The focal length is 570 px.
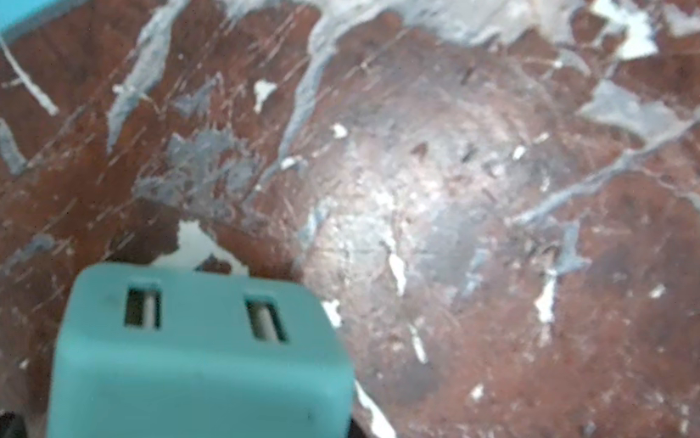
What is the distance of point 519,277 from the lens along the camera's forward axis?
4.51 inches

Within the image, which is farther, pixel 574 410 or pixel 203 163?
pixel 574 410

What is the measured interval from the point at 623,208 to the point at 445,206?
3.0cm

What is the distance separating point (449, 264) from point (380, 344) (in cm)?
1.8

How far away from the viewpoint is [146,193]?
89mm

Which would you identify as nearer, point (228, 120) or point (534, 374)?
point (228, 120)

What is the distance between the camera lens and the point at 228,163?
0.091 meters

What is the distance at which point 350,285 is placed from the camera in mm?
106

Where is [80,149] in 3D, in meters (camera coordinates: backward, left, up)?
(-0.083, 0.042, 0.010)

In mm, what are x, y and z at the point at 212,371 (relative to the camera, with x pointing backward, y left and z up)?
(-75, 18, -18)

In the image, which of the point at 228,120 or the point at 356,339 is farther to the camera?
the point at 356,339

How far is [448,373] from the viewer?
0.118m

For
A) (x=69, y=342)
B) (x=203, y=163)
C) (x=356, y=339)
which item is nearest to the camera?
(x=69, y=342)

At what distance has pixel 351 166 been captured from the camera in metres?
0.098

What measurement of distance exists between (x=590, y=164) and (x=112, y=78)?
0.080 metres

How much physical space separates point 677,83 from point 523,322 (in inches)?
1.75

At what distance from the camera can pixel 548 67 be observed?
0.102 m

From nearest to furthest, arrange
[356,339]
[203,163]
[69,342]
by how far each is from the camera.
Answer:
[69,342] → [203,163] → [356,339]

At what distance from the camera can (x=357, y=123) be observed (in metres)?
0.095

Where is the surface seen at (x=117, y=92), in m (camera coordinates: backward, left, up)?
(-0.081, 0.035, 0.018)

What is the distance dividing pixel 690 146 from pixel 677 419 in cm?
5.0

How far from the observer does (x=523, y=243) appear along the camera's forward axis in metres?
0.112

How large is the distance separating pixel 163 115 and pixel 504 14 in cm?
5.5
